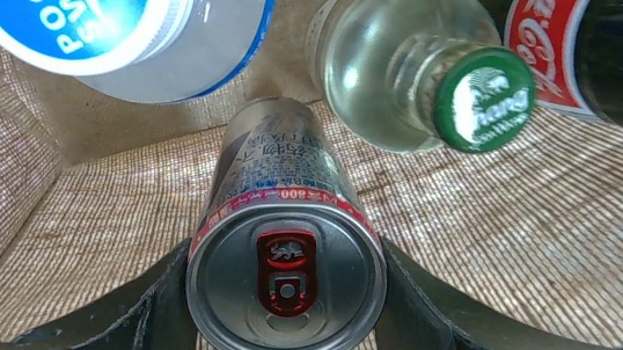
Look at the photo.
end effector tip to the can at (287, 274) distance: 3.5 cm
